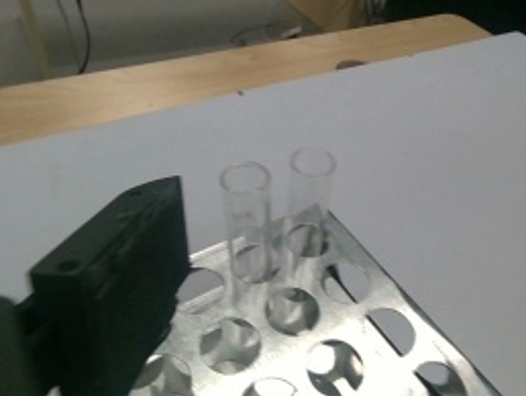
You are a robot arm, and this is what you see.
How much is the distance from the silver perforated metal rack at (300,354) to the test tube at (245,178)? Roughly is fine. 6 cm
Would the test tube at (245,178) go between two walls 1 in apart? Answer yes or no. Yes
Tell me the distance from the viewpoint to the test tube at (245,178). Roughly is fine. 14 cm
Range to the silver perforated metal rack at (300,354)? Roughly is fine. 14 cm
